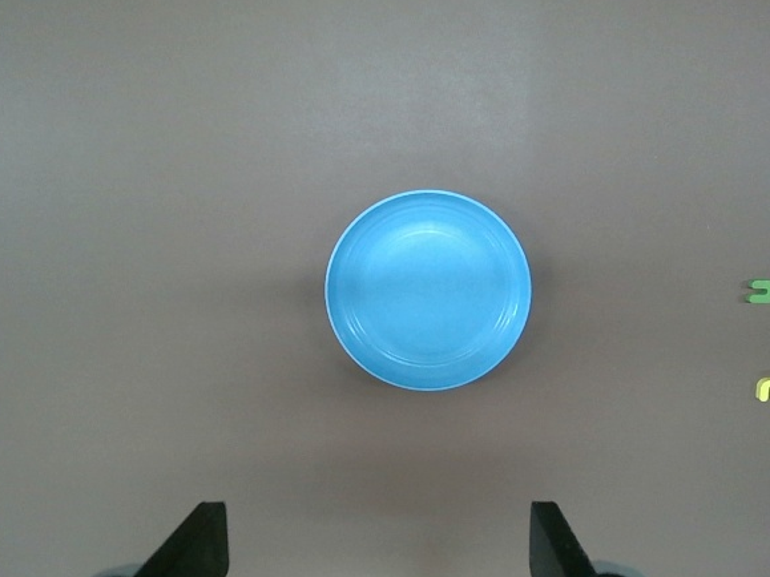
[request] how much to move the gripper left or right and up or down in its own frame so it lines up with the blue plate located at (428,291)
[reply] Right by 0.026 m; up by 0.058 m
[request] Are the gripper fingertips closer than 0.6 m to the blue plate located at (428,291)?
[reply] Yes
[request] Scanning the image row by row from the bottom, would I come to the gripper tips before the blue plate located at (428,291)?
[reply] Yes
